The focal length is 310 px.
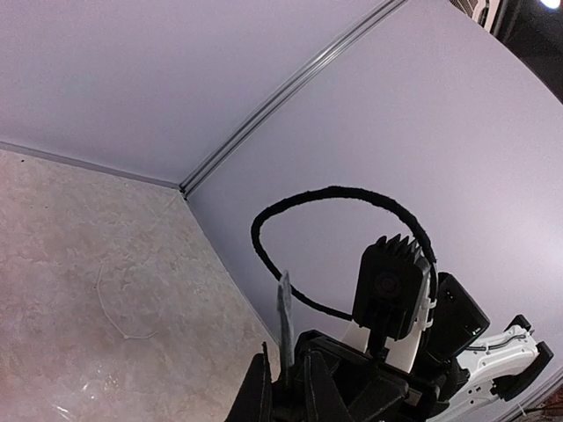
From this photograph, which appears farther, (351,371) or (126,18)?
(126,18)

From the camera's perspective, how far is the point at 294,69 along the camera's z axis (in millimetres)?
755

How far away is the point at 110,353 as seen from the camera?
32.9 centimetres

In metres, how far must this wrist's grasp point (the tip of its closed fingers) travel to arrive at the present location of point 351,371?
0.088

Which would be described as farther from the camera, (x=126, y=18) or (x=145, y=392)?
(x=126, y=18)

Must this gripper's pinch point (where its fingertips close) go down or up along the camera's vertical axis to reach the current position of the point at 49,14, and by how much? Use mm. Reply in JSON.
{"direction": "up", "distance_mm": 334}

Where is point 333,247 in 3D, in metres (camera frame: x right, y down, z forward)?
(0.120, 0.084, 0.717)

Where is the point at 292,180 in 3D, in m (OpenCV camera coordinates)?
(0.025, -0.078, 0.778)

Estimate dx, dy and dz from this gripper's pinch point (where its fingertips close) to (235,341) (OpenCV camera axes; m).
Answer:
(-0.092, 0.198, 0.463)

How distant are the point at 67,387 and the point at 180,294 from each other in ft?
0.967

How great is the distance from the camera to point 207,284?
0.620 m

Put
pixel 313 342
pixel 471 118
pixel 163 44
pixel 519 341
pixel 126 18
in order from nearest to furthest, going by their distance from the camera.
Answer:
pixel 313 342, pixel 519 341, pixel 126 18, pixel 163 44, pixel 471 118

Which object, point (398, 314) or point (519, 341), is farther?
point (519, 341)

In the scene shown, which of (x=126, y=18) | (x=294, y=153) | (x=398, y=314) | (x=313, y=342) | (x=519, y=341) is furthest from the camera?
(x=294, y=153)

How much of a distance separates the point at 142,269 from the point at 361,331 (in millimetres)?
427

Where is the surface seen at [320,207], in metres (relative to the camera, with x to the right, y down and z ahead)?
(0.091, -0.011, 0.743)

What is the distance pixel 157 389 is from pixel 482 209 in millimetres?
704

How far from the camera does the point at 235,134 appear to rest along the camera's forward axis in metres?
0.830

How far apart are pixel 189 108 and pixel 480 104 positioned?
27.03 inches

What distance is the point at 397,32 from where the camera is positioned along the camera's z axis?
0.706 m

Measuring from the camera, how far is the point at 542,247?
0.526m

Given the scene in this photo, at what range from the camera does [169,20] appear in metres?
0.441

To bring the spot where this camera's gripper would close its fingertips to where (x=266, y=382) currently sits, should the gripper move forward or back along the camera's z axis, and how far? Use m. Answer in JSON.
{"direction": "back", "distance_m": 0.018}

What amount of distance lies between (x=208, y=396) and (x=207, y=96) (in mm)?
598

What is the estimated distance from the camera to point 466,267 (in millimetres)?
597

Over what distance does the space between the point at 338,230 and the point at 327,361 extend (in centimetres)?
56.2

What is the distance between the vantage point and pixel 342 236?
71.3cm
